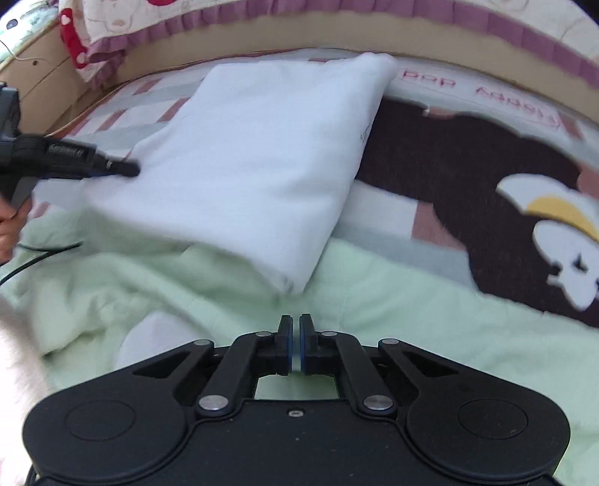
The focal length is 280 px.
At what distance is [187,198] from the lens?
20.3 centimetres

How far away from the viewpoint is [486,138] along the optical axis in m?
0.24

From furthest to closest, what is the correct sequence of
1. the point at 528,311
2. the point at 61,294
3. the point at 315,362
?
the point at 61,294 > the point at 528,311 > the point at 315,362

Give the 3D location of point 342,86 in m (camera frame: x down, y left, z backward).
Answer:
(-0.170, -0.046, -0.233)

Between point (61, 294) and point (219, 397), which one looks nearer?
point (219, 397)

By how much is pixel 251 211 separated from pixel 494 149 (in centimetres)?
26.0

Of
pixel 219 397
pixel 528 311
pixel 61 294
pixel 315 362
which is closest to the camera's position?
pixel 219 397

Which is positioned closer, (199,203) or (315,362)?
(315,362)

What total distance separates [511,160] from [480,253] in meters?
0.14

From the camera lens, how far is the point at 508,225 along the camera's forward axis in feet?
0.62

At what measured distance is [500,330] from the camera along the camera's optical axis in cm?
15.5

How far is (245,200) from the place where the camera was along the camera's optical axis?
7.55 inches

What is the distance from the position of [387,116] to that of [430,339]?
0.800 ft

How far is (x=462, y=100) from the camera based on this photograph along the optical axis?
276 mm

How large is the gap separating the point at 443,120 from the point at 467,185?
0.10 m

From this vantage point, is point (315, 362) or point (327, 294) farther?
point (327, 294)

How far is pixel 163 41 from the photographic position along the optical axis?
0.46m

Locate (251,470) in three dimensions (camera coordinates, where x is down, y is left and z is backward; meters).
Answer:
(0.037, 0.008, -0.040)

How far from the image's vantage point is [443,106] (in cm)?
27.4

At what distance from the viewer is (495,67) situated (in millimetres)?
285

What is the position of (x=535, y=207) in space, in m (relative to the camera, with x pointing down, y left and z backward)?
(-0.051, -0.225, -0.190)

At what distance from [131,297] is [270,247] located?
12.5cm

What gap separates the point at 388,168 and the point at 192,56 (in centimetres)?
56.8
